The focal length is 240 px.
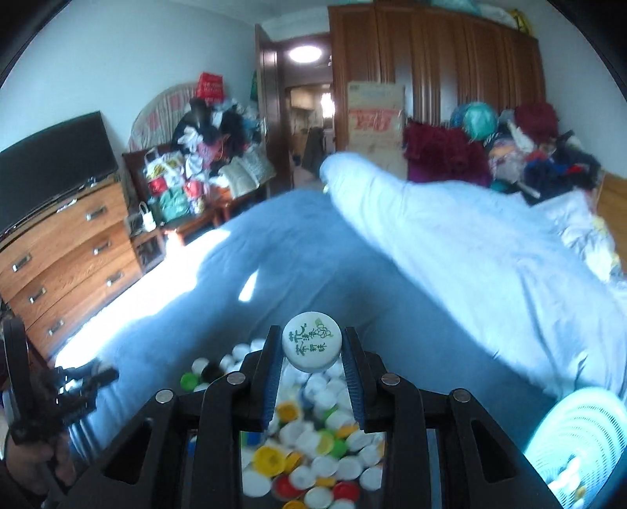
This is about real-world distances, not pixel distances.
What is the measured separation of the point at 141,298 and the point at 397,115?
169.4cm

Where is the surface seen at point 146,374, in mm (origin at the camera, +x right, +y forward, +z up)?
(-297, 338, -190)

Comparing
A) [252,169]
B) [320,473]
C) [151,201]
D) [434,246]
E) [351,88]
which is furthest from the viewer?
[252,169]

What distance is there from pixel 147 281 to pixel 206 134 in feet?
4.26

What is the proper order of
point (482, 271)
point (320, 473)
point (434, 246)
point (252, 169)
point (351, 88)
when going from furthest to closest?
point (252, 169)
point (351, 88)
point (434, 246)
point (482, 271)
point (320, 473)

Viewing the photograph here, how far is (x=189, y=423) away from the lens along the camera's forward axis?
2.58 inches

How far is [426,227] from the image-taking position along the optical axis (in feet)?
2.30

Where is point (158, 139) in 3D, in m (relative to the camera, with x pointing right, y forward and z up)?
(-1.077, 1.286, 0.948)

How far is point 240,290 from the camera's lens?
56.1 cm

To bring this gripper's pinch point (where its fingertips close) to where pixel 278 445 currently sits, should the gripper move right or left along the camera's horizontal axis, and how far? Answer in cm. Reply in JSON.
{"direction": "left", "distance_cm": 3.7}

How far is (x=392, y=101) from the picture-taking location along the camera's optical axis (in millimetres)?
1275

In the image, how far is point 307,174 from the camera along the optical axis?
3.72 metres

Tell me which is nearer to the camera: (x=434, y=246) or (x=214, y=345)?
(x=214, y=345)

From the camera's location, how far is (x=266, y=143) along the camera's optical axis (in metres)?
2.01

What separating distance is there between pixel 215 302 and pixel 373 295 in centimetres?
36.4

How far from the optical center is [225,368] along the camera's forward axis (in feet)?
1.13

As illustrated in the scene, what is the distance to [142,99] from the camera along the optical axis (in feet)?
3.47

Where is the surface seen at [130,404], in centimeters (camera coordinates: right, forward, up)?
(-30.3, 27.8, -22.6)

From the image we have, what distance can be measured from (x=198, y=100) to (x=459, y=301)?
195.3 centimetres

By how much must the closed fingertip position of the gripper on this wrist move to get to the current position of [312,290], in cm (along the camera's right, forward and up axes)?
(0.7, 43.4, -0.8)

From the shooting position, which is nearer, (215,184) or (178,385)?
(178,385)

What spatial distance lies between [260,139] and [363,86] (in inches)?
40.84

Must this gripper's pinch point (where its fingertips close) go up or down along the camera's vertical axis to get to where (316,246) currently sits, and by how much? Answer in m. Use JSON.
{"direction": "up", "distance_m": 0.114}

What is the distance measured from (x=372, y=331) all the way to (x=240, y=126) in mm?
1996

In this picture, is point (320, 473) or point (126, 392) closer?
point (320, 473)

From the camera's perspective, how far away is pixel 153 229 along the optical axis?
1164mm

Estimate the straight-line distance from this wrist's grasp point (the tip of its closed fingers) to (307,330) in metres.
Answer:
0.02
